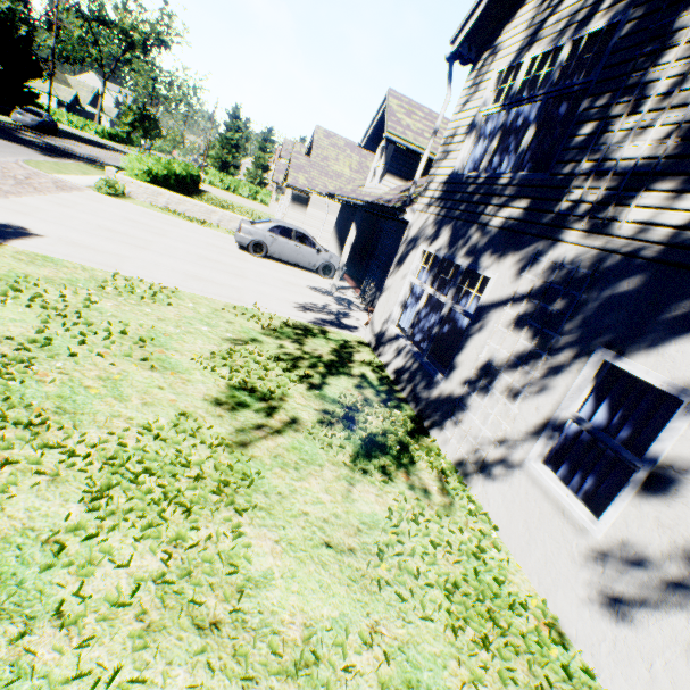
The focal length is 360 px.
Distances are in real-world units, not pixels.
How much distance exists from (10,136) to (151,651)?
3117cm

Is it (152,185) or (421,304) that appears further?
(152,185)

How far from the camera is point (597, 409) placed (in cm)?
417

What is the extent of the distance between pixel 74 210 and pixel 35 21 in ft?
122

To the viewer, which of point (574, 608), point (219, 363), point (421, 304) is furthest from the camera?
point (421, 304)

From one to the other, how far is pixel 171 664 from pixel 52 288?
6417 mm

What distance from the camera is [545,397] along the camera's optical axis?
14.3ft

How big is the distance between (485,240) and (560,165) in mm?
1462

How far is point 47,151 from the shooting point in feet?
71.7

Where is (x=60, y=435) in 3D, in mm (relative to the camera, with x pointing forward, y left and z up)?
(3617, 2804, -895)

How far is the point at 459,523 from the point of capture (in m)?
4.49

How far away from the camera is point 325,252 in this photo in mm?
15506

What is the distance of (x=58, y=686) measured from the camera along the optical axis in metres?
2.04

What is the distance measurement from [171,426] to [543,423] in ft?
14.4

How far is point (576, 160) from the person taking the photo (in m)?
4.71

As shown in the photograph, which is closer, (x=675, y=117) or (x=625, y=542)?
(x=625, y=542)

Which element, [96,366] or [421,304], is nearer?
[96,366]

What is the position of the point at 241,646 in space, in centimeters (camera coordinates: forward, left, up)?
(248, 70, -203)

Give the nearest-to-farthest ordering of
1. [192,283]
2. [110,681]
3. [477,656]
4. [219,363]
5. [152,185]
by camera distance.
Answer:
[110,681]
[477,656]
[219,363]
[192,283]
[152,185]

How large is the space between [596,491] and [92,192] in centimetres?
1915

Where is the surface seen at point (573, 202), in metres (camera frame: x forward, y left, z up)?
(4.61, -2.92, 1.82)

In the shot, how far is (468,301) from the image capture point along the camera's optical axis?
20.2ft

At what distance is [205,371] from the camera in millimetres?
5629
